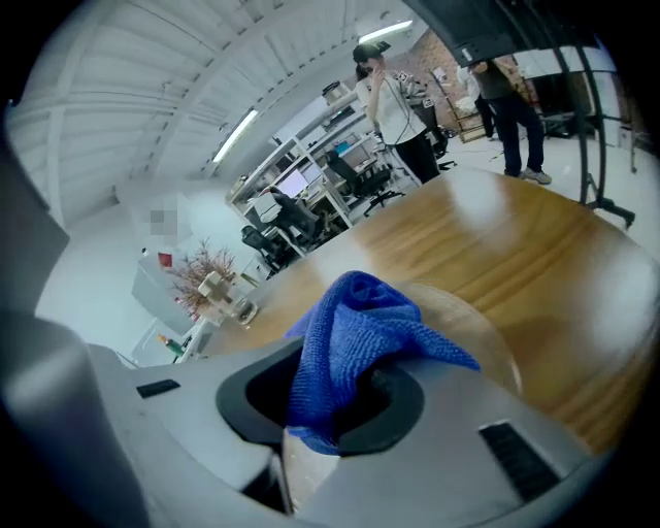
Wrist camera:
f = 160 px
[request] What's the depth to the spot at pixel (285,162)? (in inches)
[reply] It's roughly 142.3 inches from the lens.
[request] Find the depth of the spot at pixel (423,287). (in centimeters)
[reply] Somewhere near 13.7 centimeters.
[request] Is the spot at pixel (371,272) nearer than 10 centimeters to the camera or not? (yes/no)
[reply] No
